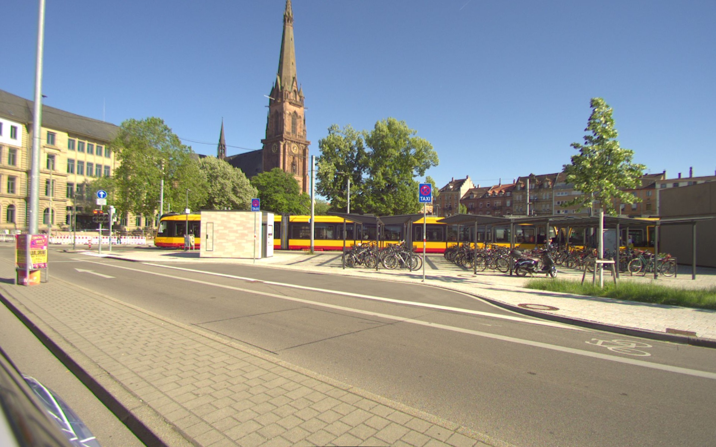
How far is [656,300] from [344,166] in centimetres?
5497

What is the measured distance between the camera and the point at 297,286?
11307 mm

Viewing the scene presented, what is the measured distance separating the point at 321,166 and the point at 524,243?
3742 cm

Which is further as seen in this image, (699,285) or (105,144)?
(105,144)

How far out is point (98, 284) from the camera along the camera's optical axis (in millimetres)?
10763

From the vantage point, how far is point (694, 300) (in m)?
9.00

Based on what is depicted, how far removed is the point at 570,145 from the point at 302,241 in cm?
2482

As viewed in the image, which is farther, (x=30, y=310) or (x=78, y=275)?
(x=78, y=275)

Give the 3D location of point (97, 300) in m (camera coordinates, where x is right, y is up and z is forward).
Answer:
(-4.99, -1.49, 7.28)

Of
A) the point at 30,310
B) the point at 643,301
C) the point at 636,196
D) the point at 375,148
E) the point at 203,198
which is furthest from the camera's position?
the point at 203,198

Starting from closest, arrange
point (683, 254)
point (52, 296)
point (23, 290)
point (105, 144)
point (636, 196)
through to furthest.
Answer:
point (52, 296), point (23, 290), point (636, 196), point (683, 254), point (105, 144)

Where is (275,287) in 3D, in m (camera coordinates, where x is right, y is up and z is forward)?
(-2.34, -1.91, 11.28)

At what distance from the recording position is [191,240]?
91.9ft

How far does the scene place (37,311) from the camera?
637 centimetres

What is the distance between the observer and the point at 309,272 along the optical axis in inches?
599

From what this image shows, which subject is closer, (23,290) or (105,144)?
(23,290)

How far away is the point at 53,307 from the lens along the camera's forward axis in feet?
21.8

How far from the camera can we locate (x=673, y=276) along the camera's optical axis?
16.3 metres

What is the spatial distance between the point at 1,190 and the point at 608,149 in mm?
79968

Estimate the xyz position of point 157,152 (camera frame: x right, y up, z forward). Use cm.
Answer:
(-3245, 1136, 6188)

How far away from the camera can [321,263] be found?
21.0m

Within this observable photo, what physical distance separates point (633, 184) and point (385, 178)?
5178 centimetres

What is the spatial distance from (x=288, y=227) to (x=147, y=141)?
41.1 meters
